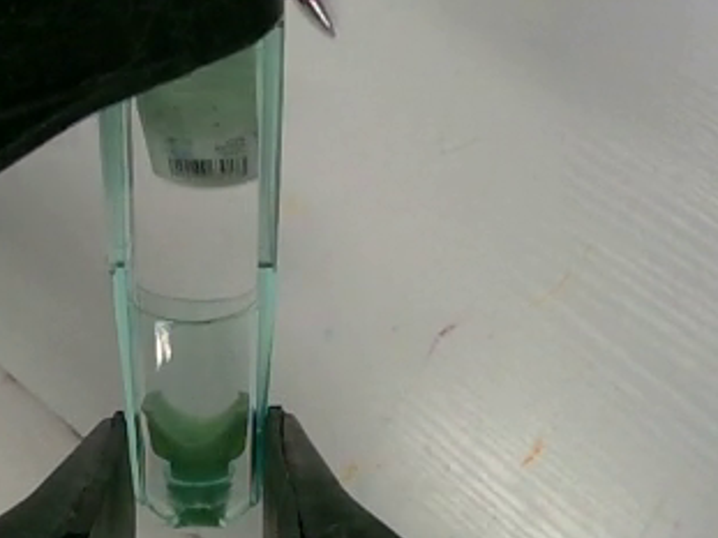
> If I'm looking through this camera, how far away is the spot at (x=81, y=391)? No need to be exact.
15 inches
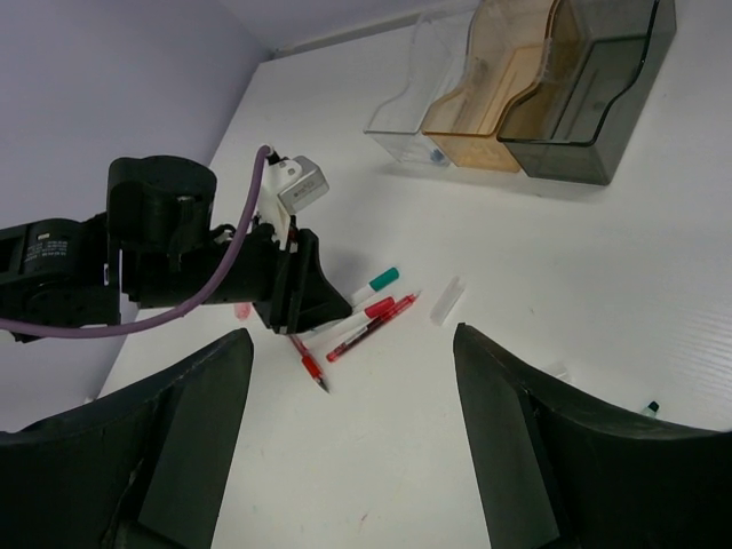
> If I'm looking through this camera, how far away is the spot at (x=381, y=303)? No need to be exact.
18 inches
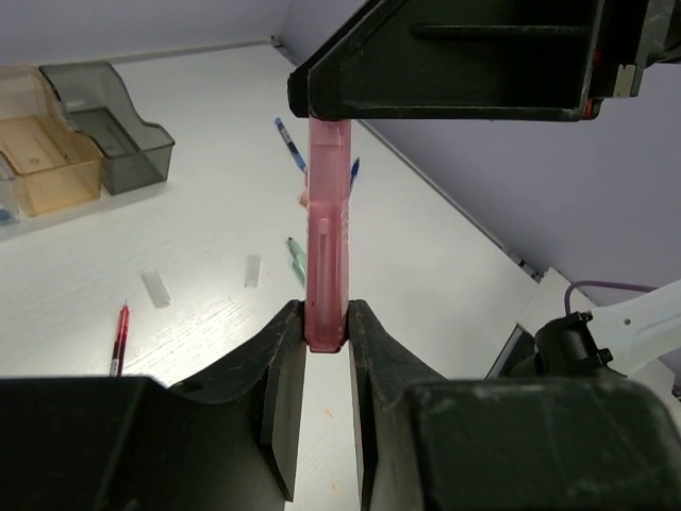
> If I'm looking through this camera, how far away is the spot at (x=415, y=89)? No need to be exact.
5 inches
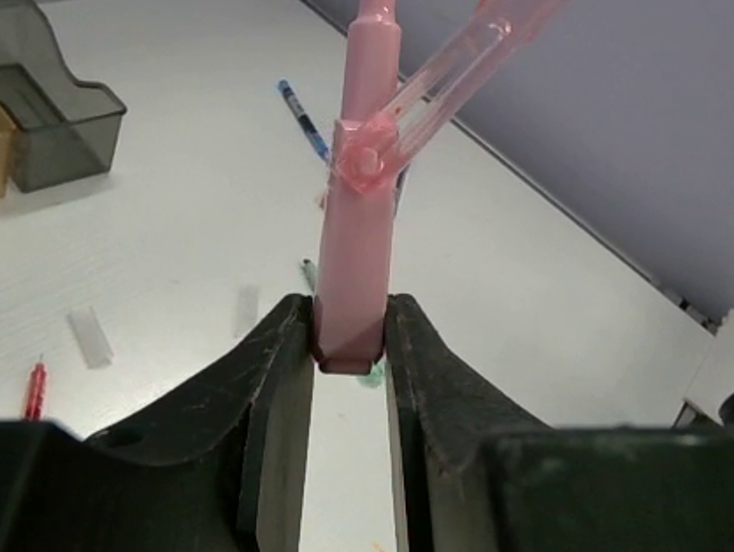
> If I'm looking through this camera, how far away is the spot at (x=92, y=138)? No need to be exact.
20 inches
